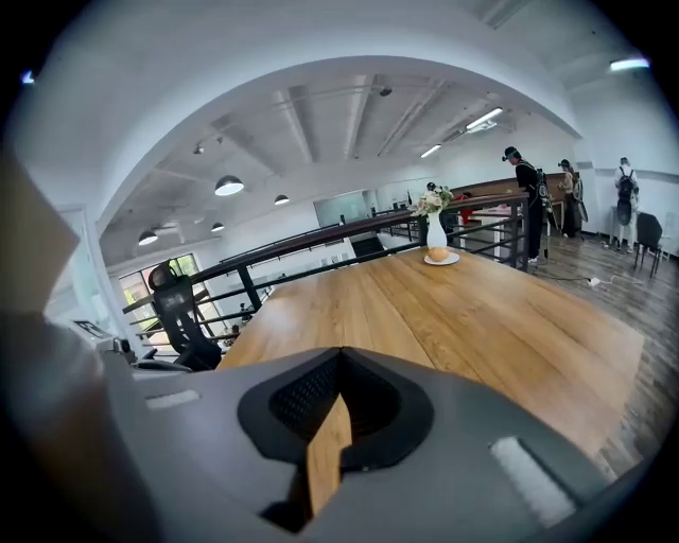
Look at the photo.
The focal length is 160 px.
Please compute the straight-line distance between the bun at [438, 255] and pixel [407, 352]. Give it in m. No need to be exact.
0.5 m.

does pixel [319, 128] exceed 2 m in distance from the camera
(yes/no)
Yes.

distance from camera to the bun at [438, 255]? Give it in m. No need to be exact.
0.6 m.

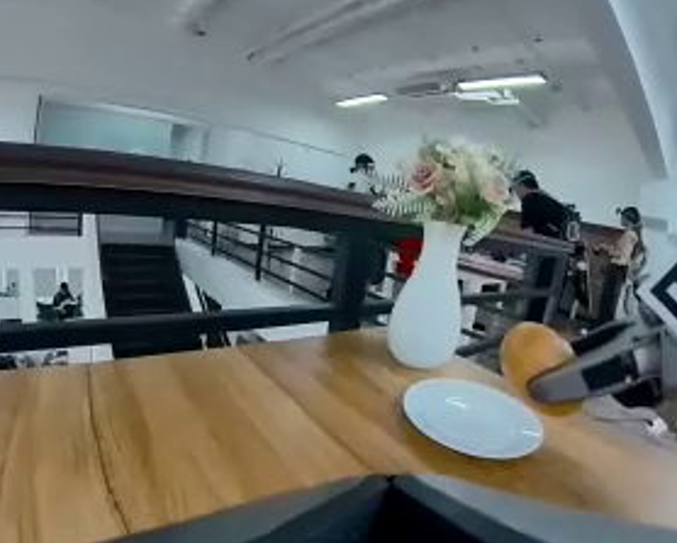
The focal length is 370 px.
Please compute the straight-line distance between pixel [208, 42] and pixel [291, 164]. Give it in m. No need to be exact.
2.5 m.

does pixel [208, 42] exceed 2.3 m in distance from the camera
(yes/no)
Yes.

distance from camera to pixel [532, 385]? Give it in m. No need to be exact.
0.3 m.

